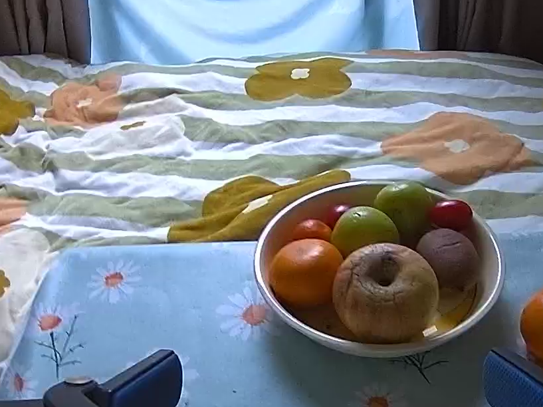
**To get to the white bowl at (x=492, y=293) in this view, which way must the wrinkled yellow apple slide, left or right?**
right

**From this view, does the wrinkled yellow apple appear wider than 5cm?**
yep

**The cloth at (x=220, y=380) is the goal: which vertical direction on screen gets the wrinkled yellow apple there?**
down

